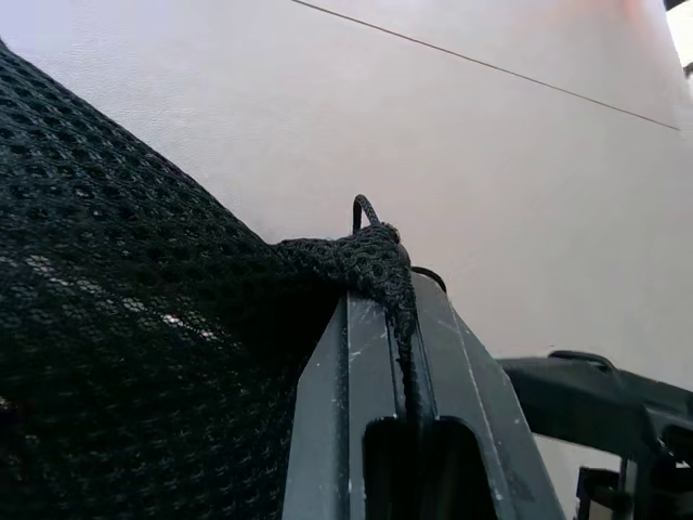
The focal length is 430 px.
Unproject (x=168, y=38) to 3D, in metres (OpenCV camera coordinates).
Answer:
(-0.058, -0.073, 0.137)

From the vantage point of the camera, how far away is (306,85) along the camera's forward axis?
0.167 metres

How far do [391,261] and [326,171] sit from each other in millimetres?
94

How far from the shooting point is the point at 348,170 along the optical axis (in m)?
0.169

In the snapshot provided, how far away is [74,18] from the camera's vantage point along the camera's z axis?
12.2 centimetres

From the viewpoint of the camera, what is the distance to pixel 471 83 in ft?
0.773

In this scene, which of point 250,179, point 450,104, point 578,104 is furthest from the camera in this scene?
point 578,104

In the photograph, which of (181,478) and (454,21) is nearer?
(181,478)

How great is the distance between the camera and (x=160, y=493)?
0.075 metres

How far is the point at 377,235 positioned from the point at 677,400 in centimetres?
10.9

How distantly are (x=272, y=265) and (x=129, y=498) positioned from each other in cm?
4.8

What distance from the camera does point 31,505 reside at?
0.227ft

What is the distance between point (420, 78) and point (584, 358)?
0.149 m

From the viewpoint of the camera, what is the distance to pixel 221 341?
8.3 centimetres

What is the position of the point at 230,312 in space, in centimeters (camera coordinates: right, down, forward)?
(-2.3, 1.0, 8.3)

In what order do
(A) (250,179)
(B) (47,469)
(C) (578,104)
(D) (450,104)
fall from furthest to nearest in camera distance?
(C) (578,104), (D) (450,104), (A) (250,179), (B) (47,469)

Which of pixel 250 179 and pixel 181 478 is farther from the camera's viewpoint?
pixel 250 179

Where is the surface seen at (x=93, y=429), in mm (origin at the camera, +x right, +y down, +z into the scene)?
(-43, 29, 73)

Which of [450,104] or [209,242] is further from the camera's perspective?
[450,104]

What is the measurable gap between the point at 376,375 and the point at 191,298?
1.55 inches

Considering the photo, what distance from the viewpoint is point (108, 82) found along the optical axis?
0.405 ft

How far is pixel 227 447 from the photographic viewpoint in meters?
0.082
